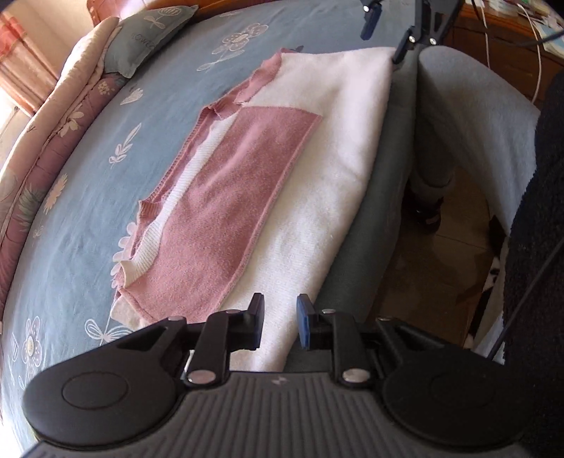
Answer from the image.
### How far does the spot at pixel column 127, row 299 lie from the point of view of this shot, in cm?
Approximately 24.7 centimeters.

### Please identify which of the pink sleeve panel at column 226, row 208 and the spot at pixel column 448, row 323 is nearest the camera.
The pink sleeve panel at column 226, row 208 is closer.

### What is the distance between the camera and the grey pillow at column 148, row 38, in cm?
Looks like 66.4 centimeters.

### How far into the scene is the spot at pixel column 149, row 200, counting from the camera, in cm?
Looks like 32.9 centimeters.

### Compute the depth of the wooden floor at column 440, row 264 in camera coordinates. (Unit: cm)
Roughly 61.7 centimeters.

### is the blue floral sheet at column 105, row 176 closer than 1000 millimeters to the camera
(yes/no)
yes

